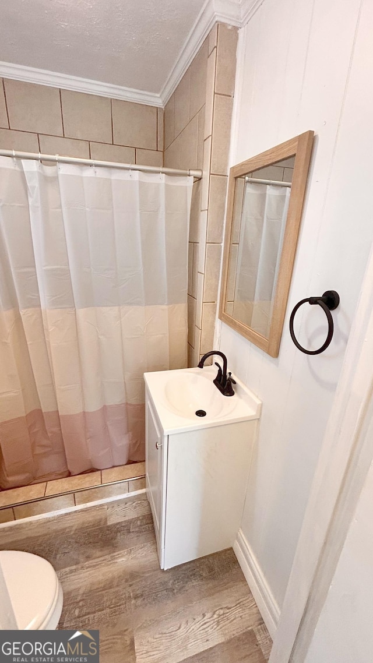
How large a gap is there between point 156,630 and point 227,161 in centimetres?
194

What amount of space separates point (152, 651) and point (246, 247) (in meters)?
1.59

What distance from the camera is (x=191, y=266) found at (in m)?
1.58

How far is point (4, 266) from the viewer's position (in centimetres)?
127

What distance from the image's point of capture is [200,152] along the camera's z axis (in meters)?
1.33

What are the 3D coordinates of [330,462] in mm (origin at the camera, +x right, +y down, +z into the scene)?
(315, 287, 622)

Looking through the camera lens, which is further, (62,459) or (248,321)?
(62,459)

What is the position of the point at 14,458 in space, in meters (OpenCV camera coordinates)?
(-0.94, 0.69, 1.55)

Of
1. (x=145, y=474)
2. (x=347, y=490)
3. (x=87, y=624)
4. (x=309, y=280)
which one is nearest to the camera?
(x=347, y=490)

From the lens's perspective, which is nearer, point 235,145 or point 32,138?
point 235,145

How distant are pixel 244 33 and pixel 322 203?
888 mm

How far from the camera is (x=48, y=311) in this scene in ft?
4.44

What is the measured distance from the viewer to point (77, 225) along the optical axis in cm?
127

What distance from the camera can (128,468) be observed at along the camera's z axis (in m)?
1.77

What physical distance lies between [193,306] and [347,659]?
4.32ft

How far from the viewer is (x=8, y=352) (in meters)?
1.37

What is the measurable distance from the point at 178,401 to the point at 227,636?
0.91m

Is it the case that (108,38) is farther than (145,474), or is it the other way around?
(145,474)

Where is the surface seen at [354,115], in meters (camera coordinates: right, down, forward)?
(0.39, -0.50, 0.66)

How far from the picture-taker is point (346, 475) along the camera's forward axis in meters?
0.58

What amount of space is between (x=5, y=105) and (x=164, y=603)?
2.60 metres

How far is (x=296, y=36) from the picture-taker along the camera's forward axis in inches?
32.5

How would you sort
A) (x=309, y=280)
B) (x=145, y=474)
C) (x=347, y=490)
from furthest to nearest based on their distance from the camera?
(x=145, y=474) → (x=309, y=280) → (x=347, y=490)
